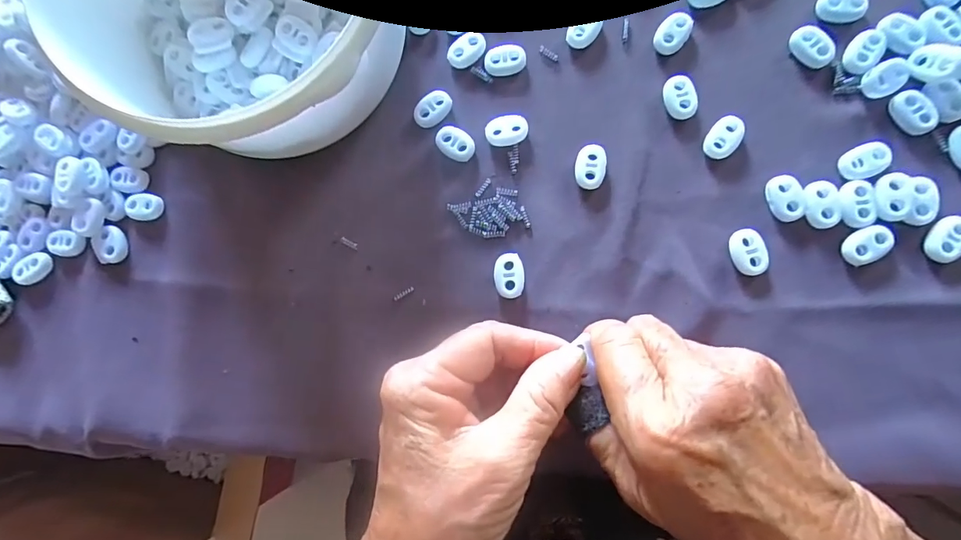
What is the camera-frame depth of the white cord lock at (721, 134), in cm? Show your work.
Edges: (738, 117), (710, 158)
Physical size across the view ≈ 2.5 cm
Size in pixels = √((738 - 710)² + (158 - 117)²) = 50 px
Focal length ≈ 460 px
Depth = focal length · physical size / size in pixels = 460 · 2.5 / 50 = 23.0 cm
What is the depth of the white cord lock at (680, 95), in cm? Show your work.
Edges: (680, 74), (680, 120)
Physical size across the view ≈ 2.3 cm
Size in pixels = 120 - 74 = 46 px
Depth = focal length · physical size / size in pixels = 460 · 2.3 / 46 = 23.0 cm
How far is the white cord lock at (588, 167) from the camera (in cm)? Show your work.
Edges: (590, 144), (590, 190)
Physical size across the view ≈ 2.4 cm
Size in pixels = 190 - 144 = 46 px
Depth = focal length · physical size / size in pixels = 460 · 2.4 / 46 = 24.0 cm
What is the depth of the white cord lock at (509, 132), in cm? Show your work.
Edges: (484, 131), (528, 131)
Physical size across the view ≈ 2.3 cm
Size in pixels = 528 - 484 = 44 px
Depth = focal length · physical size / size in pixels = 460 · 2.3 / 44 = 24.0 cm
